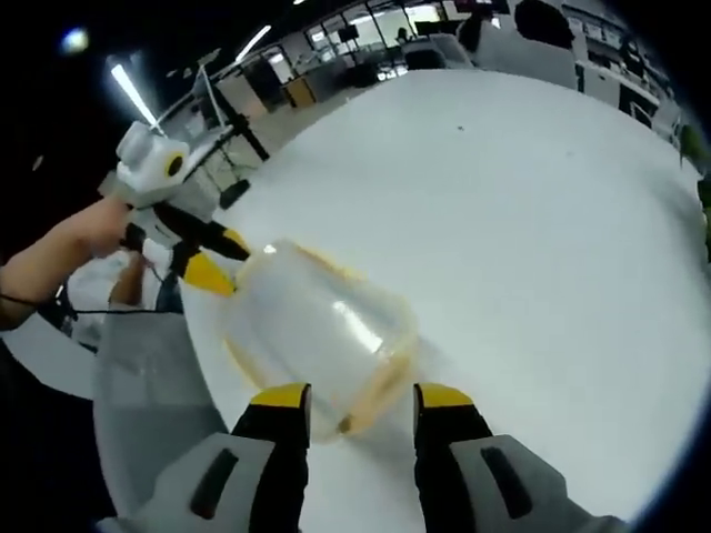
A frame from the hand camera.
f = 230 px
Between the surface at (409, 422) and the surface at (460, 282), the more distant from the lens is the surface at (460, 282).
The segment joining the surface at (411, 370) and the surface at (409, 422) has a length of 46 millimeters.
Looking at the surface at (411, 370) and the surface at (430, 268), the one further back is the surface at (430, 268).
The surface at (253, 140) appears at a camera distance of 737 millimeters.
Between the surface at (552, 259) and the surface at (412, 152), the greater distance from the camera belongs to the surface at (412, 152).
